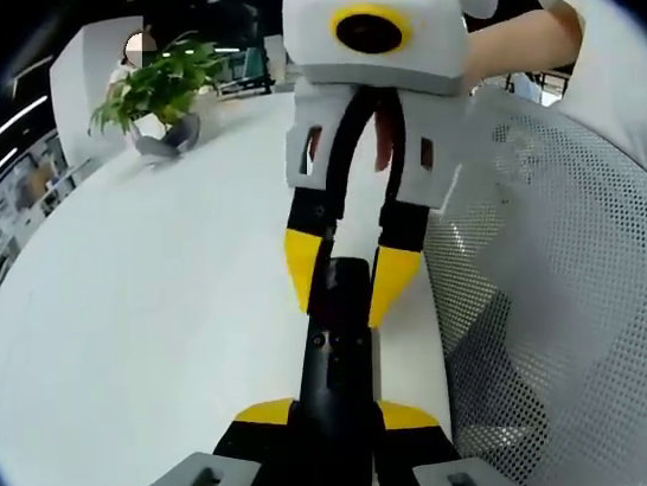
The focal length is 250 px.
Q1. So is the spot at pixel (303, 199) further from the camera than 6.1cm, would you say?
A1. yes

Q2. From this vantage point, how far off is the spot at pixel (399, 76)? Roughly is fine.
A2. The spot at pixel (399, 76) sits 8cm from the camera.

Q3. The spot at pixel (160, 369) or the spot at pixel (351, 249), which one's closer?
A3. Of the spot at pixel (351, 249) and the spot at pixel (160, 369), the lower depth value goes to the spot at pixel (160, 369).

